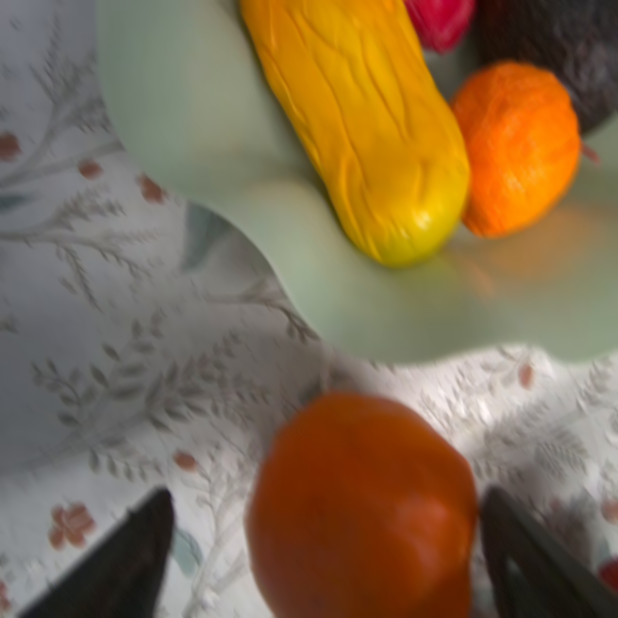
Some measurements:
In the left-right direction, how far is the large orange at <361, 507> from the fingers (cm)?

Right by 1.0 centimeters.

